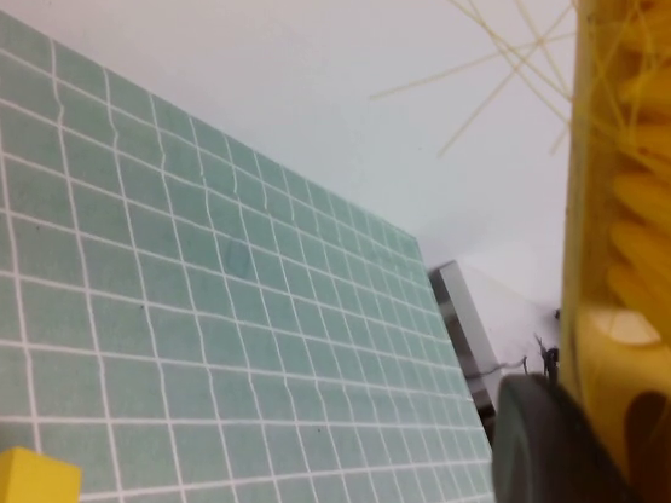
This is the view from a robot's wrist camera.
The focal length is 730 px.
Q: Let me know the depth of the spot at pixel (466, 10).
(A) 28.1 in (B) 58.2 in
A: (A) 28.1 in
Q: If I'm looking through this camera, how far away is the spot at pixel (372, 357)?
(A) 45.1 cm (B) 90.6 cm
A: (B) 90.6 cm
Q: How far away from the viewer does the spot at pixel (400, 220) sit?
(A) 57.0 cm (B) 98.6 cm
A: (B) 98.6 cm
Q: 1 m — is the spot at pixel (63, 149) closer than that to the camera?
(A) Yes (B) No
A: (A) Yes
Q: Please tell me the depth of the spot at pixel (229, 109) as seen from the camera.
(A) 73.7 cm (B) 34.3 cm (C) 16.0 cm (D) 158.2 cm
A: (A) 73.7 cm
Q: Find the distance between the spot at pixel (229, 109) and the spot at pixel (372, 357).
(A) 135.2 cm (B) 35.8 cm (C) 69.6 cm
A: (B) 35.8 cm
